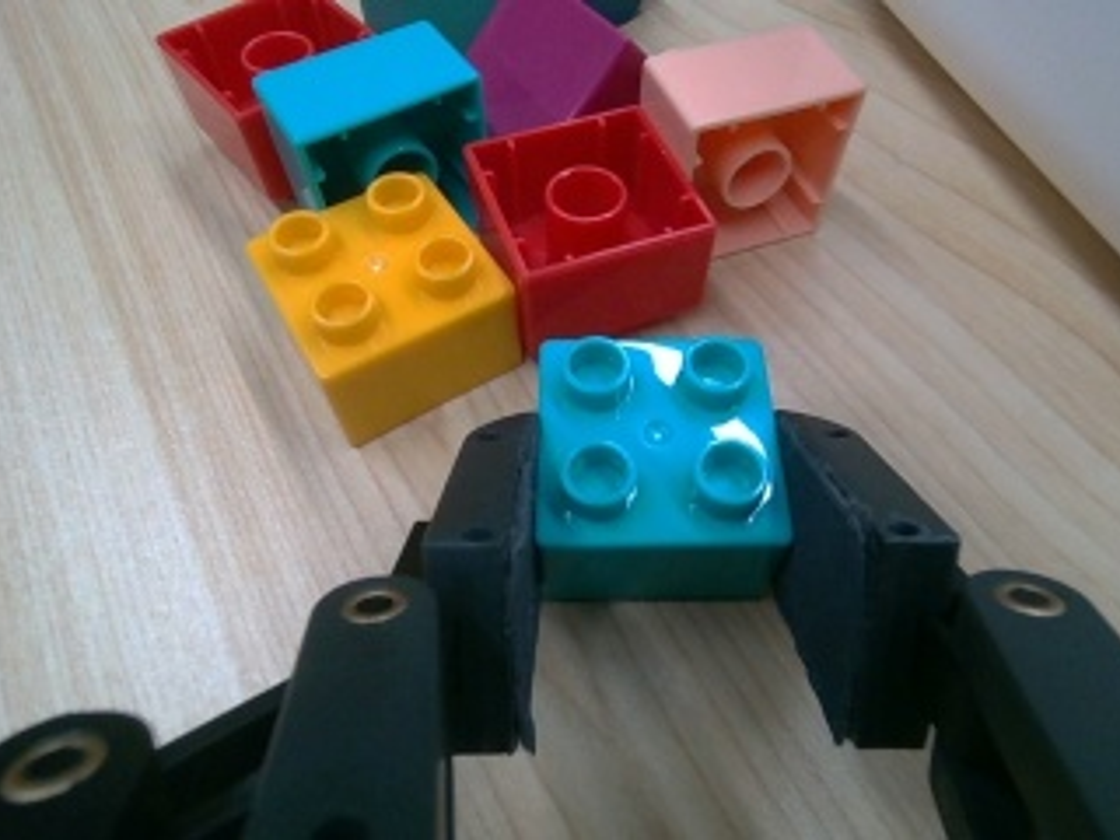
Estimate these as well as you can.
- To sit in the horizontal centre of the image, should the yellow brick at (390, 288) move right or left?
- Right.
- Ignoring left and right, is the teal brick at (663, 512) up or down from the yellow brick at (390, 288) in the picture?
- Down.
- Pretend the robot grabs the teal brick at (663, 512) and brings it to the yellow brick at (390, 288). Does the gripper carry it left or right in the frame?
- Left.
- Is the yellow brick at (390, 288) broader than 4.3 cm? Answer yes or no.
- No.
